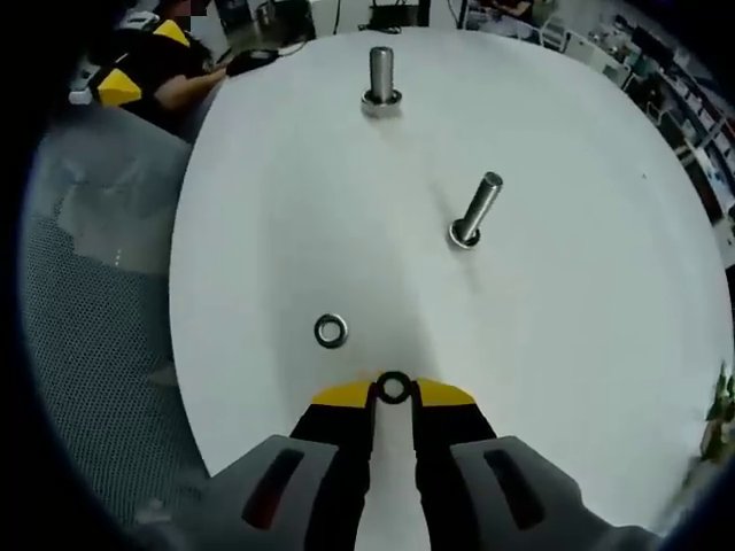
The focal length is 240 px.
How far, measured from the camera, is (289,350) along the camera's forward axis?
0.127 metres

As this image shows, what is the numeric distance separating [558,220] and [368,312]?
0.157 m

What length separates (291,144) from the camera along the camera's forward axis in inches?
7.07

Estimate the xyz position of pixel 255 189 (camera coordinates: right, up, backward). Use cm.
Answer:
(-10.1, 6.6, -16.5)

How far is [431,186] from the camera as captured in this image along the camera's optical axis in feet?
0.520

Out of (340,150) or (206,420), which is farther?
(340,150)

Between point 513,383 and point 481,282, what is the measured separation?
6.5 cm

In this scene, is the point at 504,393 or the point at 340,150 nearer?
the point at 504,393

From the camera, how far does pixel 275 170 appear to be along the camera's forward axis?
0.170 metres

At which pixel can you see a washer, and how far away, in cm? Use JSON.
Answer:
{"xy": [394, 388], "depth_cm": 12.0}

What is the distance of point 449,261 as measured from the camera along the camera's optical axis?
5.56 inches

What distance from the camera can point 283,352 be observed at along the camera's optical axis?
0.416 feet

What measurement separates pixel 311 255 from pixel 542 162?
0.209 meters

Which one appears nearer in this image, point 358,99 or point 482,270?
point 482,270

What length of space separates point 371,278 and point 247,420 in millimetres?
121

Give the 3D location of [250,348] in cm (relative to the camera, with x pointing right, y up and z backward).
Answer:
(-8.1, -4.6, -12.8)

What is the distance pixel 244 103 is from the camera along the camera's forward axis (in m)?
0.218

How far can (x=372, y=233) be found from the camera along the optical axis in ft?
0.486
